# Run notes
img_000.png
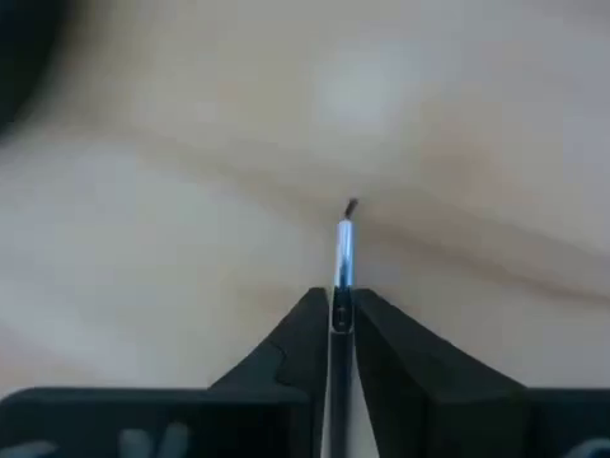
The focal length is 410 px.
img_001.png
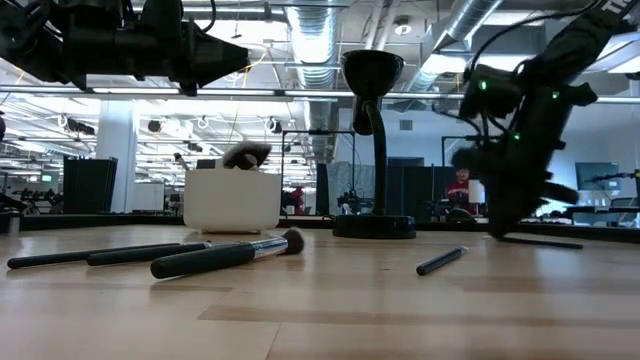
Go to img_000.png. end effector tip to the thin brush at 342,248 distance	1.6cm.
